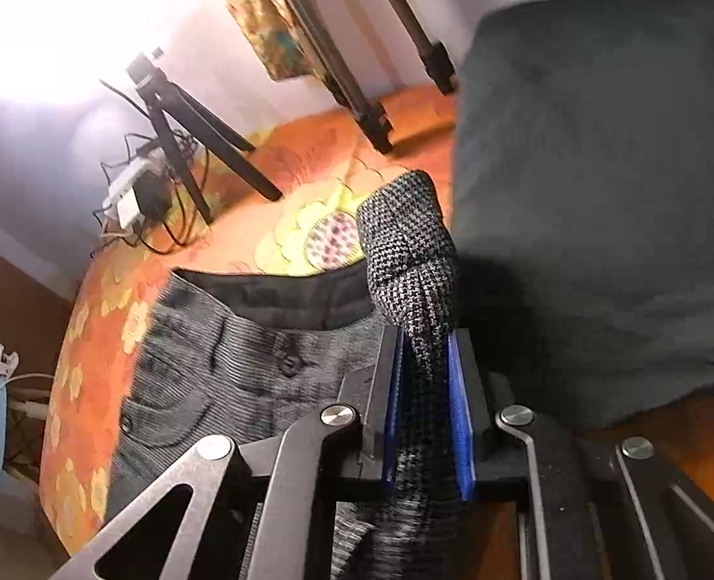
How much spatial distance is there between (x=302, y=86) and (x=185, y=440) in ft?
1.213

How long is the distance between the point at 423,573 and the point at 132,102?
1.842 feet

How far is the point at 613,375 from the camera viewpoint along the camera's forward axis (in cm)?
14.0

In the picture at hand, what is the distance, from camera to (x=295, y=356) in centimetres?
26.6

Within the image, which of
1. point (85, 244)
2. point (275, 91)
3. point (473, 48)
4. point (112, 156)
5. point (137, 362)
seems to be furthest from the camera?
point (85, 244)

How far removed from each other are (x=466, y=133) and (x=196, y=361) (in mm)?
286

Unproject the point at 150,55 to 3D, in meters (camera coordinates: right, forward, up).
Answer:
(-0.203, 0.285, 0.205)

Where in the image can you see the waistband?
(408,244)

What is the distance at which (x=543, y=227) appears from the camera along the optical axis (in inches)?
7.03

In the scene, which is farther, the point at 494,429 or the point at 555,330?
the point at 555,330

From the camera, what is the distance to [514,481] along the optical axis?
2.58 inches

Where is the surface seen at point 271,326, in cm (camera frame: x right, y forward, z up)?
(-6.4, 29.0, -2.7)

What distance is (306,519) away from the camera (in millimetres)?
56

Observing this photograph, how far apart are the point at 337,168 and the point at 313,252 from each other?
0.300 ft

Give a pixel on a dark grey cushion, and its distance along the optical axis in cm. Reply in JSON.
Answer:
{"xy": [662, 193], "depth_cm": 14.0}

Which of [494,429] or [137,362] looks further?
[137,362]

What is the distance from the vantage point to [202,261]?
1.356 ft

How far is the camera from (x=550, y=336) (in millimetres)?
160

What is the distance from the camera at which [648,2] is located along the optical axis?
162 mm
